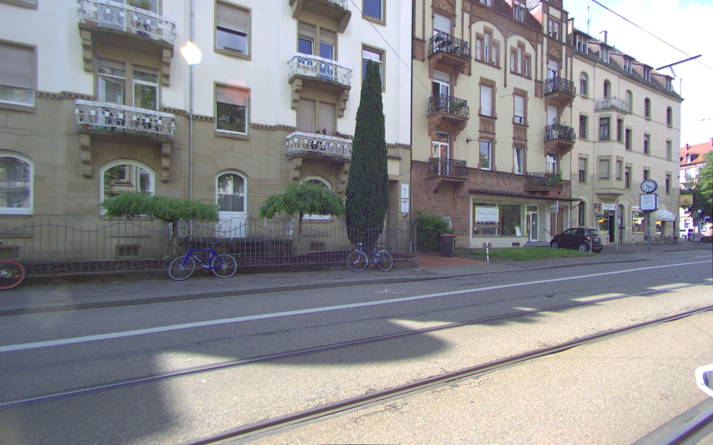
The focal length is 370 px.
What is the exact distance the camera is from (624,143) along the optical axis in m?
34.8

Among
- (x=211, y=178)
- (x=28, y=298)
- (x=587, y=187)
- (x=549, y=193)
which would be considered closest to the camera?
(x=28, y=298)

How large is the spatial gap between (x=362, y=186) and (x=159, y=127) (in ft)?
27.4

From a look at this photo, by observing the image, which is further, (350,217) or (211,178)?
(211,178)

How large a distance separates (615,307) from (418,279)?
5.03 metres

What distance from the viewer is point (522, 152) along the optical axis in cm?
2667

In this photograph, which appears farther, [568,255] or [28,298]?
[568,255]

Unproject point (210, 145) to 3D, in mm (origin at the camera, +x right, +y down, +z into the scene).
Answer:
(-6414, -3304, 15694)

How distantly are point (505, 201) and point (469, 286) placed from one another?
2112 cm

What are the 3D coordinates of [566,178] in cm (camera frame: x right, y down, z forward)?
(1676, -366, 2952)

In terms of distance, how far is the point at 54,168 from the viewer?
13.0m

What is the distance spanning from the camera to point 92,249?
13.3 m

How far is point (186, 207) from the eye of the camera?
11.0 m

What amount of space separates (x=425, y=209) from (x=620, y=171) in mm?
21606

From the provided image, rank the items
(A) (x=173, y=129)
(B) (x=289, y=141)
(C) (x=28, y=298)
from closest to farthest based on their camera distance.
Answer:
(C) (x=28, y=298), (A) (x=173, y=129), (B) (x=289, y=141)

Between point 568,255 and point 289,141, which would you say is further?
point 568,255

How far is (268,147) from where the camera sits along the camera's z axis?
17.0 meters

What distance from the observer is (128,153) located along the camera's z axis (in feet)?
45.4

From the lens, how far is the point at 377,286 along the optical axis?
30.5ft

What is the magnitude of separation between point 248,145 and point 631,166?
36512mm

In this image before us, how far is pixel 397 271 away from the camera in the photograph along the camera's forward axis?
11935 millimetres

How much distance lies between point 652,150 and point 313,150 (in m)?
38.1

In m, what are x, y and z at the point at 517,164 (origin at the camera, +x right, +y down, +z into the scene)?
(11.66, -4.27, 26.96)
